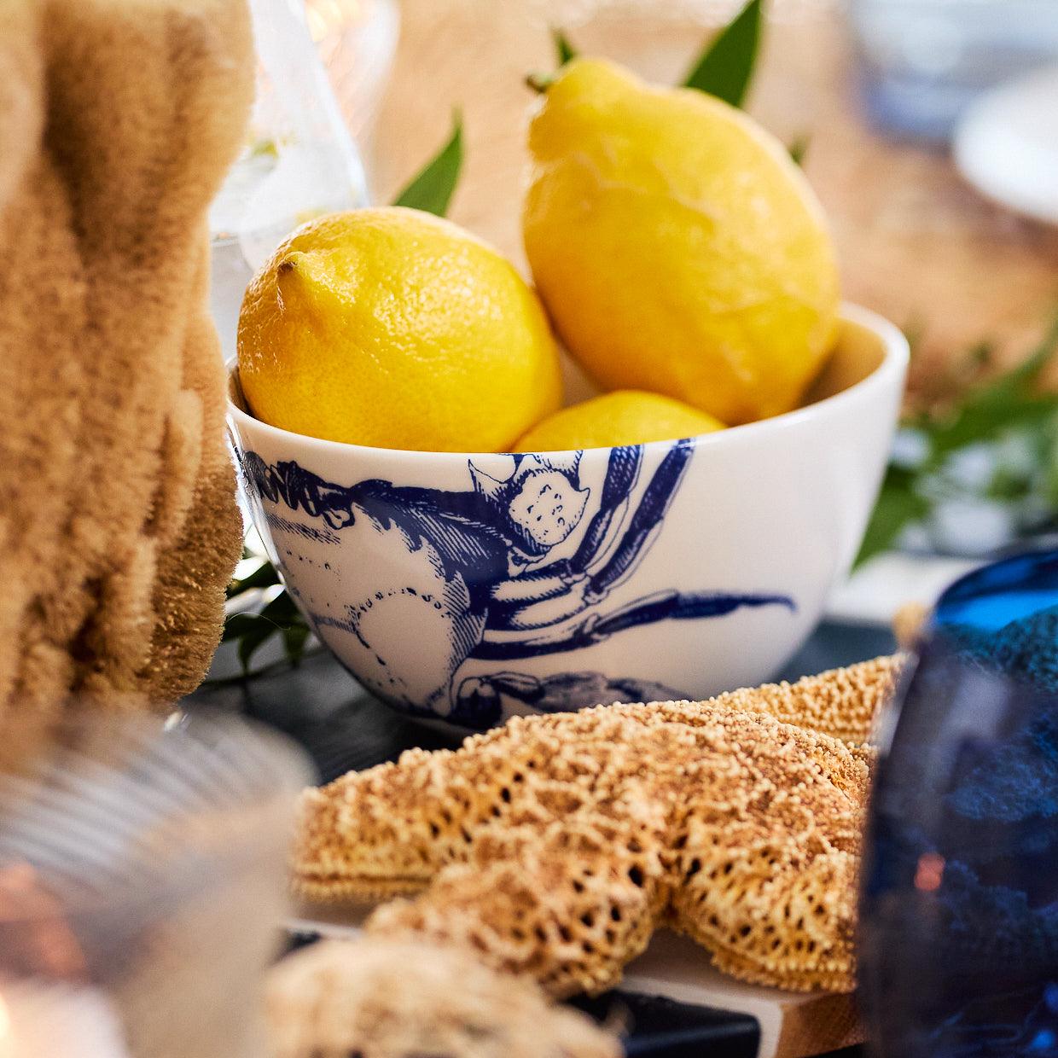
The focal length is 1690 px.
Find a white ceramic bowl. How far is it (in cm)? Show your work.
Pixel: (578, 549)
Opposite edges: (292, 591), (869, 507)
Span in pixels = √((869 - 292)² + (591 - 507)²) = 583 px
Physical span ≈ 12.6 cm
Distance = focal length · physical span / span in pixels = 1690 · 12.6 / 583 = 36.5 cm
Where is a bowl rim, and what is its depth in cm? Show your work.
Pixel: (732, 434)
Opposite edges: (229, 418), (902, 375)
Span in pixels = √((902 - 229)² + (418 - 375)²) = 674 px
Physical span ≈ 15.2 cm
Distance = focal length · physical span / span in pixels = 1690 · 15.2 / 674 = 38.1 cm
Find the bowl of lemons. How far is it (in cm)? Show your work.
Pixel: (567, 419)
Opposite edges: (281, 572), (837, 276)
Span in pixels = √((837 - 281)² + (572 - 276)²) = 630 px
Physical span ≈ 13.9 cm
Distance = focal length · physical span / span in pixels = 1690 · 13.9 / 630 = 37.3 cm
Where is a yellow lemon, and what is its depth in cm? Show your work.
Pixel: (675, 243)
Opposite edges: (555, 82), (796, 402)
Span in pixels = √((796 - 555)² + (402 - 82)²) = 401 px
Physical span ≈ 9.4 cm
Distance = focal length · physical span / span in pixels = 1690 · 9.4 / 401 = 39.6 cm
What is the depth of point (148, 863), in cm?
25.4
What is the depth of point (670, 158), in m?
0.389
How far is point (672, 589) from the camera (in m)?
0.368
